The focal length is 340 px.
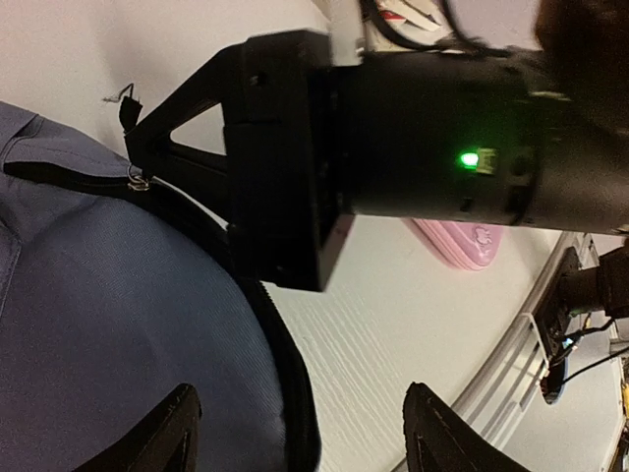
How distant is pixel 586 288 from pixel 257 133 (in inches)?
18.60

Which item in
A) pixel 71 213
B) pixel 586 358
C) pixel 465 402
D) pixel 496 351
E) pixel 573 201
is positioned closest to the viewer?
pixel 573 201

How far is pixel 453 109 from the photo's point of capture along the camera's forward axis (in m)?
0.077

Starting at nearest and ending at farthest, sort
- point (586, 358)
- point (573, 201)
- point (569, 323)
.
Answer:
point (573, 201), point (569, 323), point (586, 358)

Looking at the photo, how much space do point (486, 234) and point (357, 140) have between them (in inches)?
9.91

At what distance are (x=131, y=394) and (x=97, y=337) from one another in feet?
0.127

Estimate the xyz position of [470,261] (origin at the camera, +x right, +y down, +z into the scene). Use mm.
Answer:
(150, 28, 280)

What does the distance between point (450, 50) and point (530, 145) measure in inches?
1.59

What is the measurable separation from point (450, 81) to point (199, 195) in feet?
0.323

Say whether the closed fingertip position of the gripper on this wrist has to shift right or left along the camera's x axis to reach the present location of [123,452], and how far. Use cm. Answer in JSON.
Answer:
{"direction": "left", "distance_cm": 3.9}

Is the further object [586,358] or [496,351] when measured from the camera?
[586,358]

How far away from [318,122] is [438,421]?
8.1 cm

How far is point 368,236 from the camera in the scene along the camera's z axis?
10.73 inches

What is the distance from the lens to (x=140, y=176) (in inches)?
6.44

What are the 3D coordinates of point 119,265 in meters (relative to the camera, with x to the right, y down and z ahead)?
(-0.111, 0.021, 0.178)

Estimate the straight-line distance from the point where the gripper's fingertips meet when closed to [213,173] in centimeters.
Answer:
9.0

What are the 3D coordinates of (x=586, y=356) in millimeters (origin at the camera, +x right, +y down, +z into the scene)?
(485, 219, 409)

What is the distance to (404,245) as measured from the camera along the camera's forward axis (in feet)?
0.943

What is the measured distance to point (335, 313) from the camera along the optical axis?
242 mm

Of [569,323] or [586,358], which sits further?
[586,358]

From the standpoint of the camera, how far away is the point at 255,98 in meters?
0.078

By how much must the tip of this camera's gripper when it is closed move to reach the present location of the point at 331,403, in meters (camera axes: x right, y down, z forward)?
(0.018, 0.074, 0.127)

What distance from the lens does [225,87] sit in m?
0.087

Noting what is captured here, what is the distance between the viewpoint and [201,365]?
7.35 inches

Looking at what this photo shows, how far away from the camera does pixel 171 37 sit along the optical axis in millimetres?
245

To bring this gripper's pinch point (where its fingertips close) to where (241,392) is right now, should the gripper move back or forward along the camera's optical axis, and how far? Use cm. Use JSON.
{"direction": "forward", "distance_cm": 9.8}
